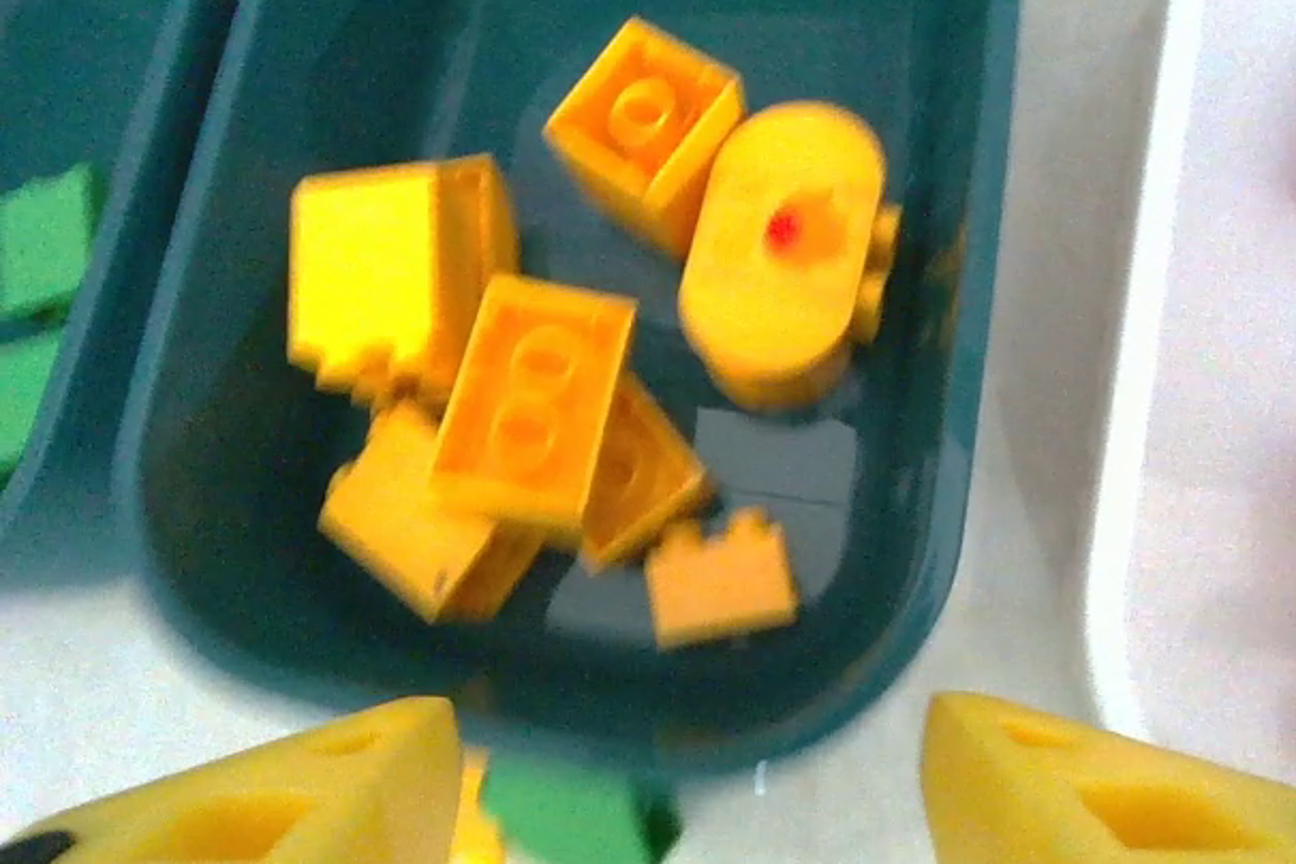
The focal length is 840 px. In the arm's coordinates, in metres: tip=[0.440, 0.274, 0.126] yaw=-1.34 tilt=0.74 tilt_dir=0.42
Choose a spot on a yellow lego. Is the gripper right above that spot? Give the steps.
Yellow lego: pixel (638, 131)
Spot straight below the gripper: (744, 708)
Offset right in the picture ≈ -0.021 m
Offset up in the picture ≈ 0.122 m
Picture right, in the arm's axes = (cos(yaw), sin(yaw)) = (cos(-1.34), sin(-1.34)) = (0.229, -0.973)
Picture up, in the arm's axes = (-sin(yaw), cos(yaw)) = (0.973, 0.229)
Move = offset right · picture right + offset up · picture up = -0.021 · (0.229, -0.973) + 0.122 · (0.973, 0.229) = (0.114, 0.048) m
New position = tip + move = (0.440, 0.274) + (0.114, 0.048) = (0.554, 0.322) m
Distance to move = √(0.114² + 0.048²) = 0.124 m
Lined up (within 0.02 m)? 0.124 ≥ 0.02, so no
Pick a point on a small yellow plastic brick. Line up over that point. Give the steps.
Small yellow plastic brick: pixel (723, 587)
Spot straight below the gripper: (744, 708)
Offset right in the picture ≈ -0.007 m
Offset up in the picture ≈ 0.023 m
Picture right, in the arm's axes = (cos(yaw), sin(yaw)) = (cos(-1.34), sin(-1.34)) = (0.229, -0.973)
Picture up, in the arm's axes = (-sin(yaw), cos(yaw)) = (0.973, 0.229)
Move = offset right · picture right + offset up · picture up = -0.007 · (0.229, -0.973) + 0.023 · (0.973, 0.229) = (0.021, 0.012) m
New position = tip + move = (0.440, 0.274) + (0.021, 0.012) = (0.461, 0.286) m
Distance to move = √(0.021² + 0.012²) = 0.024 m
Already lined up (within 0.02 m)? 0.024 ≥ 0.02, so no
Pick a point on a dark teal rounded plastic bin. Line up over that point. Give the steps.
Dark teal rounded plastic bin: pixel (407, 35)
Spot straight below the gripper: (744, 708)
Offset right in the picture ≈ -0.090 m
Offset up in the picture ≈ 0.175 m
Picture right, in the arm's axes = (cos(yaw), sin(yaw)) = (cos(-1.34), sin(-1.34)) = (0.229, -0.973)
Picture up, in the arm's axes = (-sin(yaw), cos(yaw)) = (0.973, 0.229)
Move = offset right · picture right + offset up · picture up = -0.090 · (0.229, -0.973) + 0.175 · (0.973, 0.229) = (0.150, 0.128) m
New position = tip + move = (0.440, 0.274) + (0.150, 0.128) = (0.590, 0.402) m
Distance to move = √(0.150² + 0.128²) = 0.197 m
Already lined up (within 0.02 m)? 0.197 ≥ 0.02, so no
